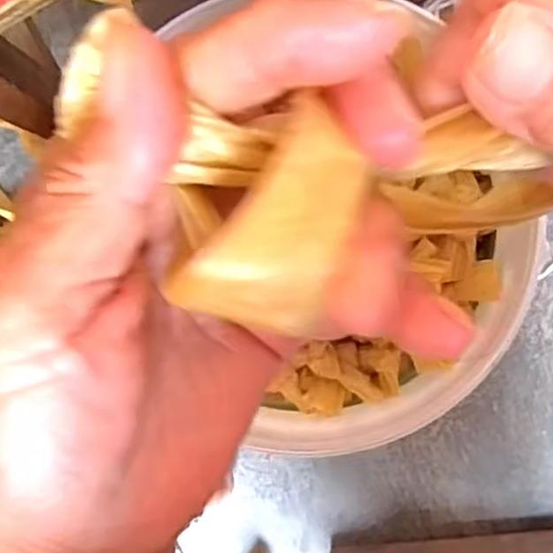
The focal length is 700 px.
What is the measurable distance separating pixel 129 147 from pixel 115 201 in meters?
0.010

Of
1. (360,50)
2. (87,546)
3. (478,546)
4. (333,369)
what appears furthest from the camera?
(478,546)

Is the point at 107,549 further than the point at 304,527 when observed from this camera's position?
No

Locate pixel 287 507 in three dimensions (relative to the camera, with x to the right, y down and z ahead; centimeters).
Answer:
(1.0, 20.8, 63.8)

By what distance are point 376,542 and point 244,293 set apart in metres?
0.563

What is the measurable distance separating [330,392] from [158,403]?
11.22 inches

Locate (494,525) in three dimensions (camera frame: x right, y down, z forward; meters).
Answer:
(0.188, 0.215, 0.620)

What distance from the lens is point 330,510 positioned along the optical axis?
635 mm

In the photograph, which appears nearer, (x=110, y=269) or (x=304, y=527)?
(x=110, y=269)

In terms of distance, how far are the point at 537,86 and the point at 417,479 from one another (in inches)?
21.68

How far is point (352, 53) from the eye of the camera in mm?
122

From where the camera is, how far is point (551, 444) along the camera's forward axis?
2.033 feet

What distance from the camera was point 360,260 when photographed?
0.126 metres

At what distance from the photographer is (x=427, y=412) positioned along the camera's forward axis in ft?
1.291

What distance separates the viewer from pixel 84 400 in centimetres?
12.8

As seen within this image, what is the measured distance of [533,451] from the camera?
620 millimetres

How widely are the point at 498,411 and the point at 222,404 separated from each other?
511 millimetres

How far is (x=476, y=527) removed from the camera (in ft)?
2.043

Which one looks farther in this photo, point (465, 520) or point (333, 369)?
point (465, 520)

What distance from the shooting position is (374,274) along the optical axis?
0.126 m

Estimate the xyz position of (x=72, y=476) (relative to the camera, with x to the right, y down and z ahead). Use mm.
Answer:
(-39, 38, 133)

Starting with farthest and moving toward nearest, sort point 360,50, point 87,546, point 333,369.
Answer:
point 333,369, point 87,546, point 360,50
